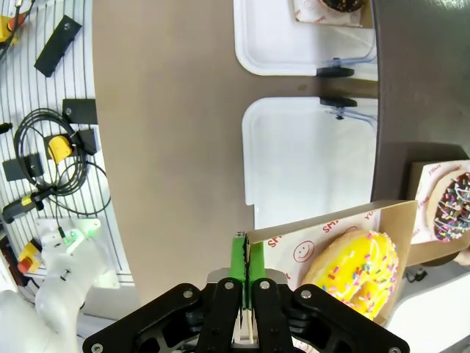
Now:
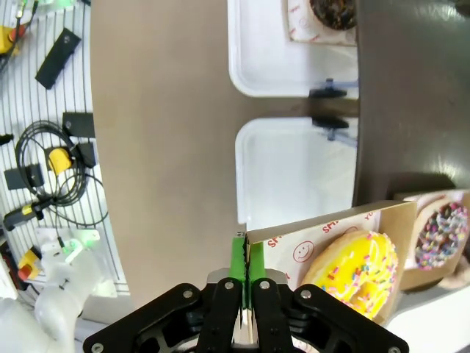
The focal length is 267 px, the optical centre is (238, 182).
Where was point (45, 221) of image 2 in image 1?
[45, 212]
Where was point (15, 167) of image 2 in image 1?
[13, 157]
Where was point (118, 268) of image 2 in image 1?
[121, 257]
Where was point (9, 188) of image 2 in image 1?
[8, 179]
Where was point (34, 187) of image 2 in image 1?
[33, 177]
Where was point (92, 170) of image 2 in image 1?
[93, 157]
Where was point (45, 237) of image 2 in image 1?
[46, 228]
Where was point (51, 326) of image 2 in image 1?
[53, 319]
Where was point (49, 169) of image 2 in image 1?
[49, 158]
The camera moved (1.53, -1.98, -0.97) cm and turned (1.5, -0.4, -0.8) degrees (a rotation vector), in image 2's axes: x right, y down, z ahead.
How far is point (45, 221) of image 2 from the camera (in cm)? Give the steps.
Same point in image 1: (45, 212)
Lens distortion: too large to triangulate
Depth by eye ~ 62.6 cm
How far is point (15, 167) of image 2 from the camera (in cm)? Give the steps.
Same point in image 1: (13, 157)
Lens distortion: too large to triangulate
Depth by eye ~ 56.1 cm
